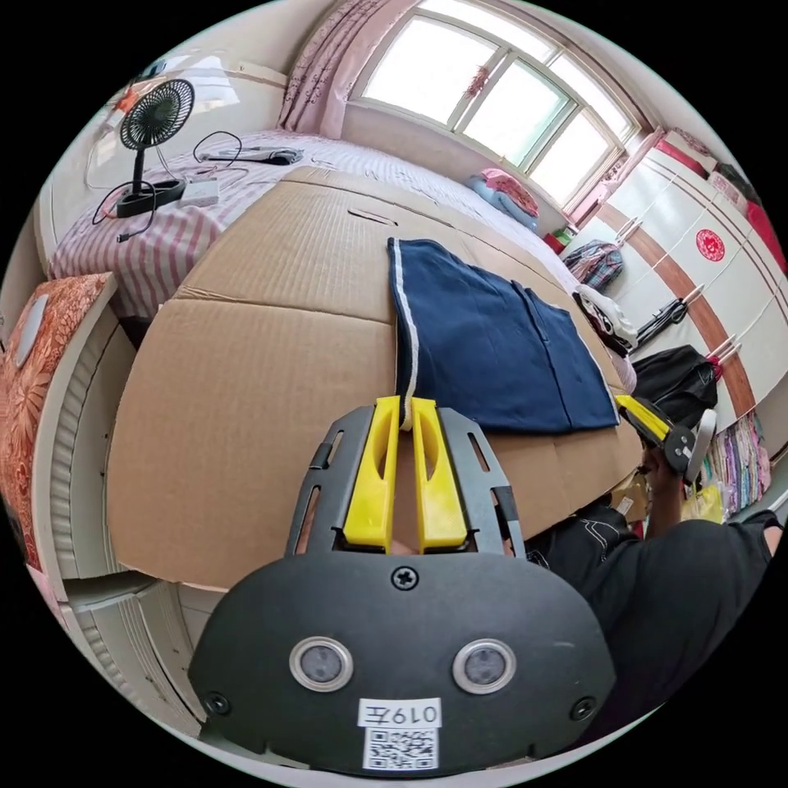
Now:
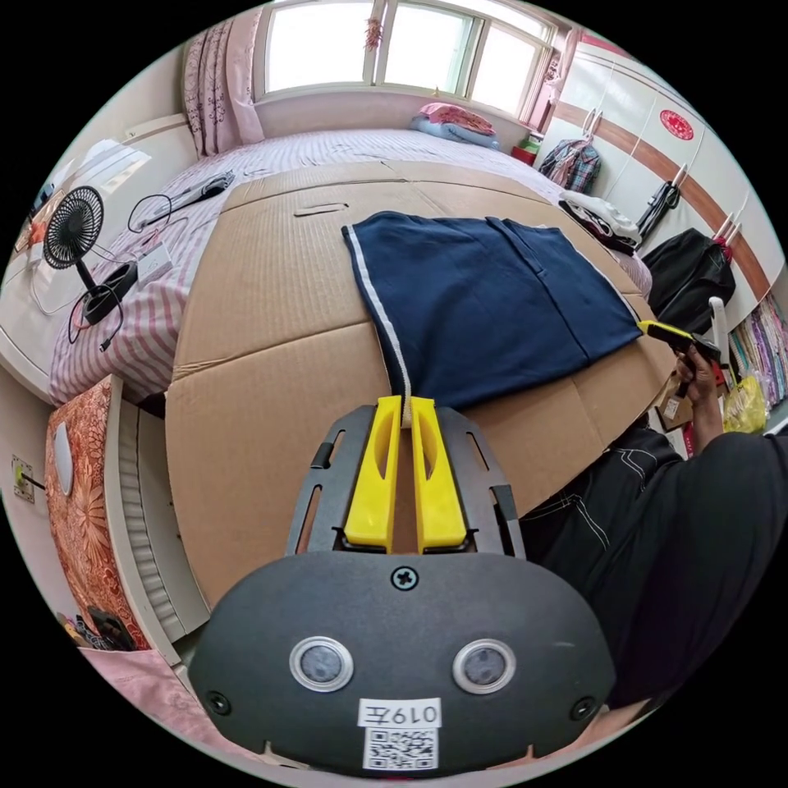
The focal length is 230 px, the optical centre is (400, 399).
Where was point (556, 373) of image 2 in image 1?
[543, 428]
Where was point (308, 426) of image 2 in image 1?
[300, 394]
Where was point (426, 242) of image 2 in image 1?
[458, 279]
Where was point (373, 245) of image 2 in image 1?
[413, 262]
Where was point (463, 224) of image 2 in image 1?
[492, 278]
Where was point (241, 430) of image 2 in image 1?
[225, 372]
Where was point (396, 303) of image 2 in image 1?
[423, 314]
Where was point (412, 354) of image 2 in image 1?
[426, 361]
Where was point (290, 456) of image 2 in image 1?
[269, 418]
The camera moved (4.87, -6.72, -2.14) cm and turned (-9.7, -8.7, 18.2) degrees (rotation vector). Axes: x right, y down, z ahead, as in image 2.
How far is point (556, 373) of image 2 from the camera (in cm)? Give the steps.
In image 1: (543, 428)
Lens distortion: too large to triangulate
Estimated depth: about 42.9 cm
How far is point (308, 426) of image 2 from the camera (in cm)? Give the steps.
In image 1: (300, 394)
Lens distortion: small
Without the rotation = (300, 394) rotated by (9.7, 8.7, -18.2) degrees = (335, 381)
Disparity in y = 381 - 426 = -45 px
Pixels from centre = 381 - 399 = -18 px
Depth = (focal length * move down - pixels from centre * move ahead) / disparity = (230 * (-6.72) - (-18) * (-2.14)) / (-45) = (-1545.6 - 38.52) / (-45) = -1584.12 / (-45) = 35.2 cm
